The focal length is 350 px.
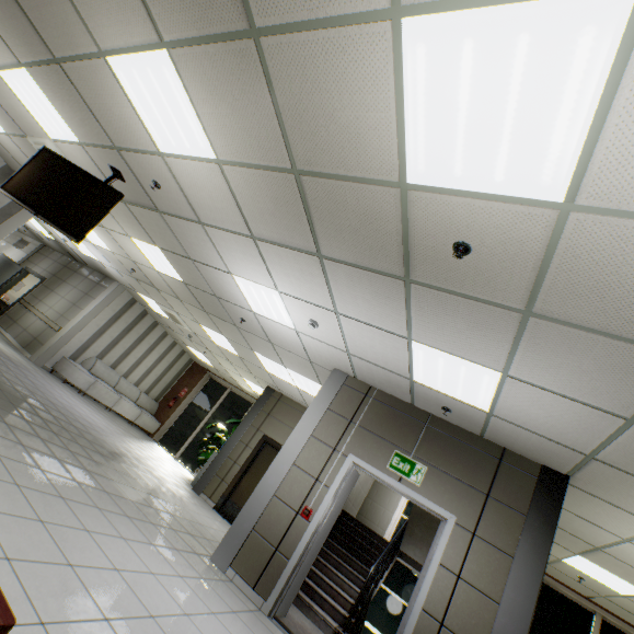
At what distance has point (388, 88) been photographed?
6.87 ft

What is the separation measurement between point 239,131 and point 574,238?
2668 mm

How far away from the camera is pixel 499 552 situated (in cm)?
419

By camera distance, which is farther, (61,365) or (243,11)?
(61,365)

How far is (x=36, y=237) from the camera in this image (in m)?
13.7

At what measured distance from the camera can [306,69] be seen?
2.28 metres

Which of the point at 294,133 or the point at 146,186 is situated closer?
the point at 294,133

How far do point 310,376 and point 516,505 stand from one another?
4.01 m

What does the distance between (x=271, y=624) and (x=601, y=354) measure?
4.49 metres

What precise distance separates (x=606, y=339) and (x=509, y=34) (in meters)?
2.15

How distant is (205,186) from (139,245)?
387 cm

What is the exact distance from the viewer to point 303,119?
2.59 metres

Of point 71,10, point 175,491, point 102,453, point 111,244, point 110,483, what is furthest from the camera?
point 111,244

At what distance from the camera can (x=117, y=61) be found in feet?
10.5

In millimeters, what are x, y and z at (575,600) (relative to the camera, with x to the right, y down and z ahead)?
(5942, 6536, 8394)

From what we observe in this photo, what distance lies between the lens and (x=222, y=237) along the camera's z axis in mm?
4731

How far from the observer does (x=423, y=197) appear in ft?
8.35

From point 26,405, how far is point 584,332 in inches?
280

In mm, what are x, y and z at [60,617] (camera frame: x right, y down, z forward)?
(-1434, 1674, 1924)

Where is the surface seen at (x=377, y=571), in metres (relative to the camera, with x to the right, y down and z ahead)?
(1.09, 4.66, 6.54)

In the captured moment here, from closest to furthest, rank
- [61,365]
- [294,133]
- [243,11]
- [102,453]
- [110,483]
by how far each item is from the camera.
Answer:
[243,11] → [294,133] → [110,483] → [102,453] → [61,365]

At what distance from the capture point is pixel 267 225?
3.91 metres
